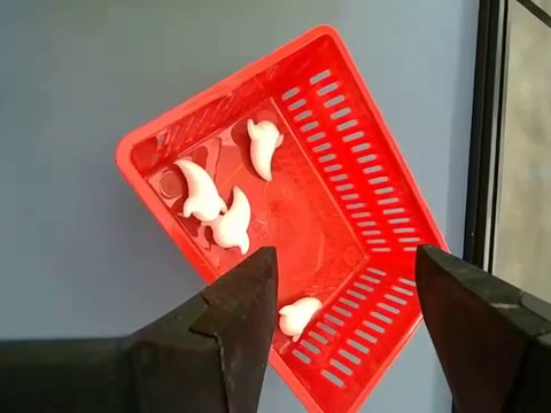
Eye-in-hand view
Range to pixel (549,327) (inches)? 2.3 inches.
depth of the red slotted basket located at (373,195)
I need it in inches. 8.3 inches.
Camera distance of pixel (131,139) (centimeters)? 12.4 centimeters.
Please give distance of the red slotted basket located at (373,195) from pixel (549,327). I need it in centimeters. 15.7 centimeters.
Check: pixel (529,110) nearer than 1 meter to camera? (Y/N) N.
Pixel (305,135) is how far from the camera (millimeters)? 215 millimeters.
